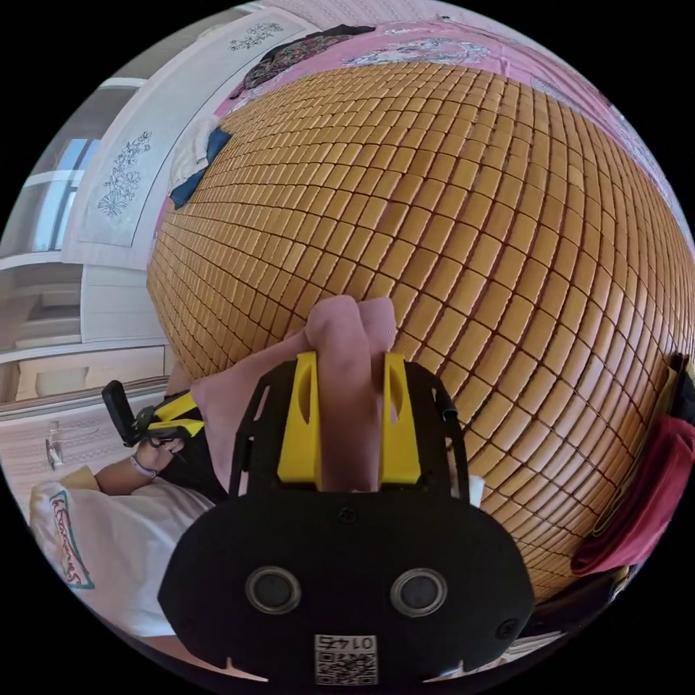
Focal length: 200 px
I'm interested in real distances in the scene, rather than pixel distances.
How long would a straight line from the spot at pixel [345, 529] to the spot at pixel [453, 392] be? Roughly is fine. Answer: 130 mm
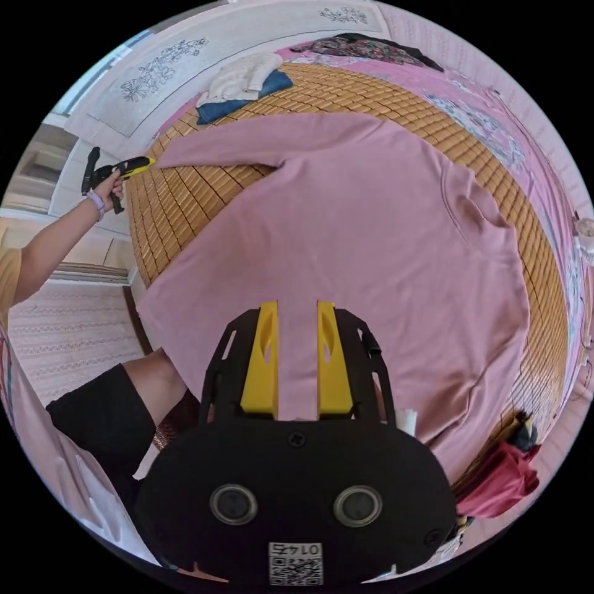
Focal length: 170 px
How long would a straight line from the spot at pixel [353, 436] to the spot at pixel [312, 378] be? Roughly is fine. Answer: 198 mm
